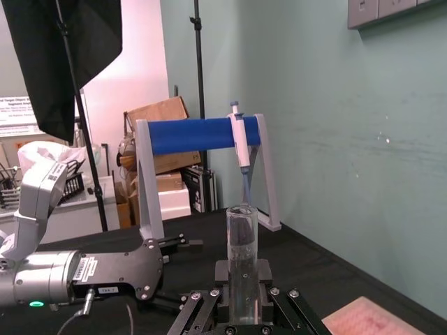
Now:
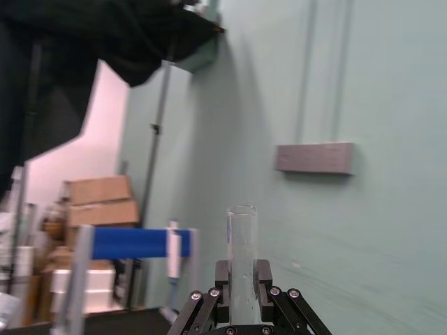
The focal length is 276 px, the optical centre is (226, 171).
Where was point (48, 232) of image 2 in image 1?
[124, 165]
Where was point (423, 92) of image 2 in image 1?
out of view
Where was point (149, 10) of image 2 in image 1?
out of view
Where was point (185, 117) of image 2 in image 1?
[225, 10]
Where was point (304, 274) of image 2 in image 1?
[398, 149]
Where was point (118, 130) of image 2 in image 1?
[161, 55]
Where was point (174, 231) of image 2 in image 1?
[236, 116]
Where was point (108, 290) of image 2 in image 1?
[188, 207]
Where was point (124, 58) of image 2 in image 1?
out of view
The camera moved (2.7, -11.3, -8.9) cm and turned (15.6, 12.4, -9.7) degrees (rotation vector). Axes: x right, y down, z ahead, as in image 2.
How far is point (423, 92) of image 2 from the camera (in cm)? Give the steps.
In image 1: out of view, so can't triangulate
Depth by eye ≈ 64.9 cm
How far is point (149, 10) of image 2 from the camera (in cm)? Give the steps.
In image 1: out of view, so can't triangulate
Depth by eye ≈ 109.5 cm
